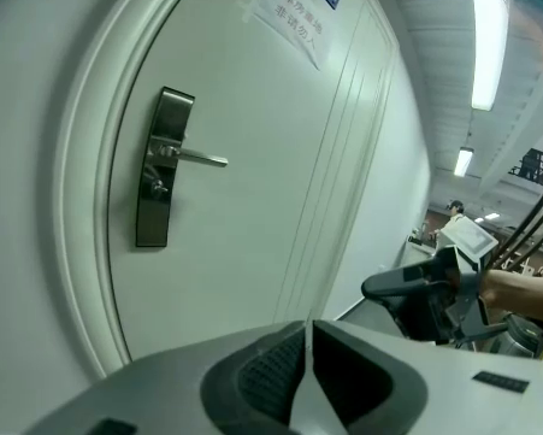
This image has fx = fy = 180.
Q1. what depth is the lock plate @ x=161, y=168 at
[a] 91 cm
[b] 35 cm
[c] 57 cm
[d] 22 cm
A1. b

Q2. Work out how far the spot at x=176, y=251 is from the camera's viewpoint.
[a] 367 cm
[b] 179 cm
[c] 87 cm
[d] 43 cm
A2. d

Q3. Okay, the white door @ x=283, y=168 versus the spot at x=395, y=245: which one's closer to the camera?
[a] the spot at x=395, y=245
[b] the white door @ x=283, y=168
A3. b

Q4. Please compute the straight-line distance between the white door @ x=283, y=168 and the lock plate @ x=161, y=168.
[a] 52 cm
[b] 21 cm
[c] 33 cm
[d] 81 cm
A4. c

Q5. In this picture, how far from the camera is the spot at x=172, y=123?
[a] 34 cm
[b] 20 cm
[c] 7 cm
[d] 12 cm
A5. a

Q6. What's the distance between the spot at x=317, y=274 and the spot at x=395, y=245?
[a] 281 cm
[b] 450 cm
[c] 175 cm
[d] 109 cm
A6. c

